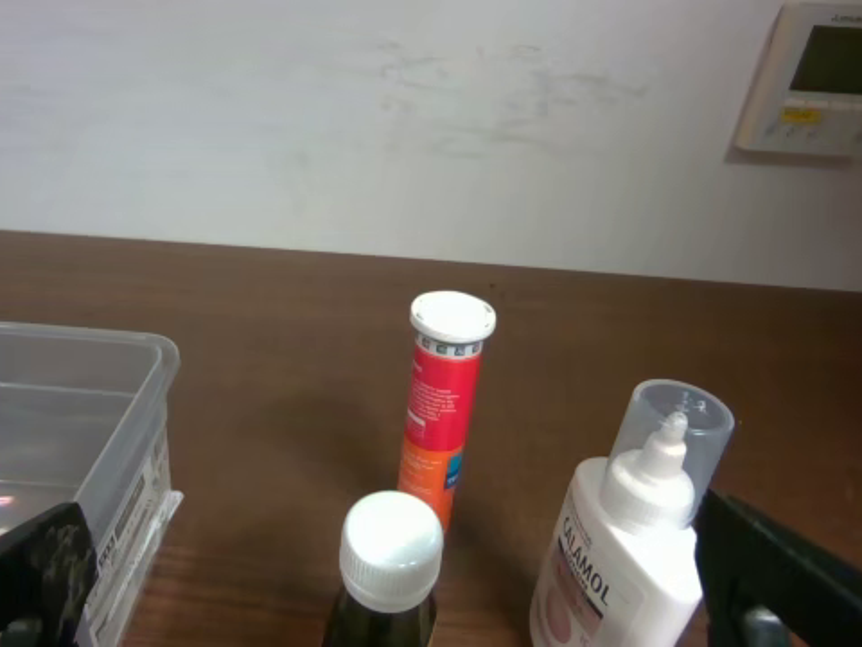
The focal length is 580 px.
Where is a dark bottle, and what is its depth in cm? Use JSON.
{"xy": [394, 531], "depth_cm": 16.4}
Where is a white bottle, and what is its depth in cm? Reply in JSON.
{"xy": [616, 590], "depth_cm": 18.9}
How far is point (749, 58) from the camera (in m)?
0.515
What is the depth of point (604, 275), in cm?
61.3
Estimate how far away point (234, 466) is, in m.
0.336
